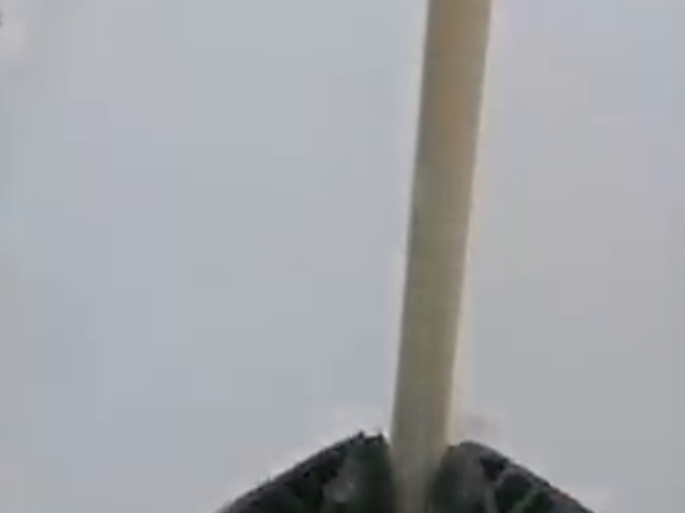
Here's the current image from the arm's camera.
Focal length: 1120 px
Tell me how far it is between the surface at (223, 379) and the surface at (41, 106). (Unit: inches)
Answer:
5.9
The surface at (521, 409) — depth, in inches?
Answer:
15.5
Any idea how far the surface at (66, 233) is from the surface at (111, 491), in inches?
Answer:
4.3
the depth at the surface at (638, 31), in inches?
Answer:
15.4
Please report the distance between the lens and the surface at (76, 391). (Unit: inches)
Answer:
18.9
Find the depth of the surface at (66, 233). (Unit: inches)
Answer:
19.4
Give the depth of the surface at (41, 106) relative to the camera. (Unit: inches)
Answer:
19.9
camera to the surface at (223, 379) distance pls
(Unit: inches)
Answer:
17.7
